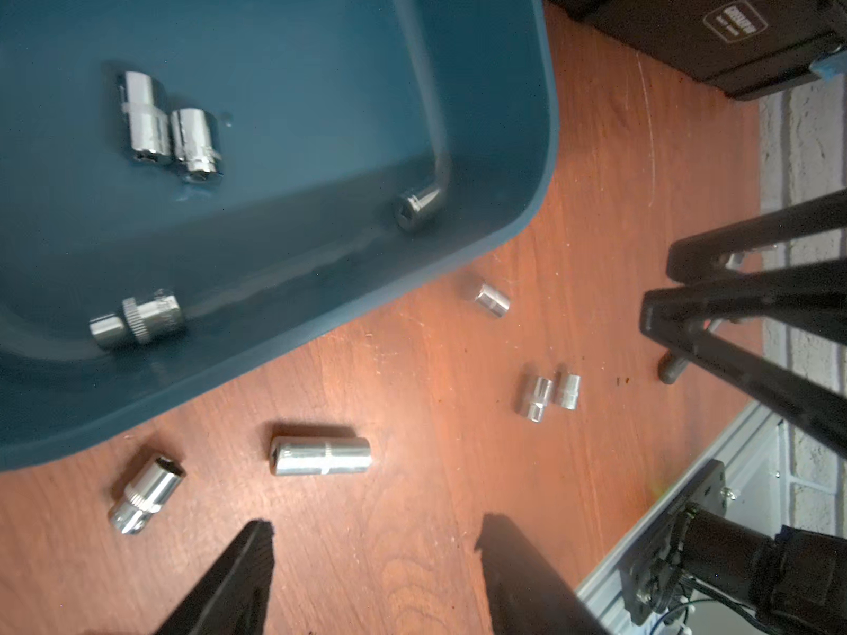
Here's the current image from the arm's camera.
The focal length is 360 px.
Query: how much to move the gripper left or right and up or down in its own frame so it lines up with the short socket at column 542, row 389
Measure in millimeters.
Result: 111 mm to the right / 62 mm down
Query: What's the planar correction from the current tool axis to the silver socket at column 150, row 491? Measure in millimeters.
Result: 90 mm to the left / 29 mm down
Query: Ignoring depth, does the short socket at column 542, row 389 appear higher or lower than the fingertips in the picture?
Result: higher
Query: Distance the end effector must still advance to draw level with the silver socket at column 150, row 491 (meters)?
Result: ~0.03 m
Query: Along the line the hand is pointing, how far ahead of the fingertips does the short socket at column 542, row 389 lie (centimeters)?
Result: ~14 cm
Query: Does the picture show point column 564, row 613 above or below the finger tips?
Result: below
